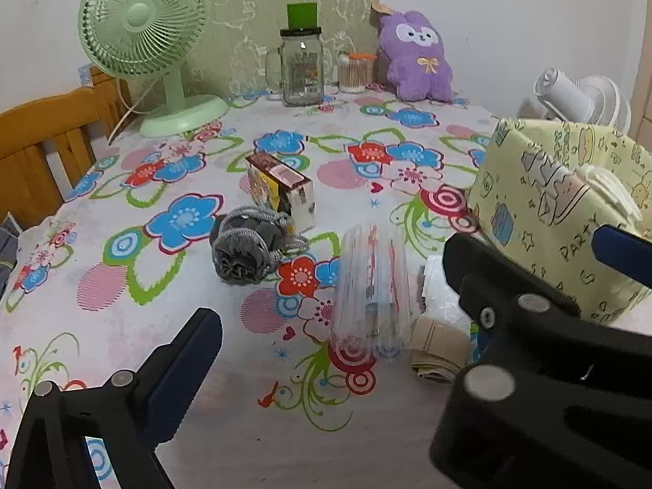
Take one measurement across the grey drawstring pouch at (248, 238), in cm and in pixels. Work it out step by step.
Actual size ≈ 5.3 cm
Edge pixels: (229, 212), (272, 271)
Size in pixels = √((272 − 229)² + (271 − 212)²) = 73 px
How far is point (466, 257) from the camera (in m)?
0.091
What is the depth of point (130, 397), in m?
0.059
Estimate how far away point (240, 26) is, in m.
0.534
